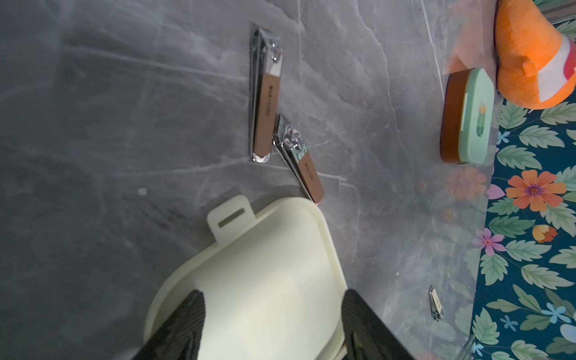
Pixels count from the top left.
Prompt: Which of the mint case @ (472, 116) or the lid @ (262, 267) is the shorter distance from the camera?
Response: the lid

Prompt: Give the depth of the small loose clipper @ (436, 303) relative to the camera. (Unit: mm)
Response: The small loose clipper @ (436, 303) sits about 331 mm away.

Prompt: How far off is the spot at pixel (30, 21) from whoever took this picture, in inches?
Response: Around 2.3 in.

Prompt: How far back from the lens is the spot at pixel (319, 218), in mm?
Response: I'd estimate 145 mm.

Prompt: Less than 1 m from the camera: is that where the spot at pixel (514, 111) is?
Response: Yep.

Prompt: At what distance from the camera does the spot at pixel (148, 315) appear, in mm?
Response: The depth is 87 mm.

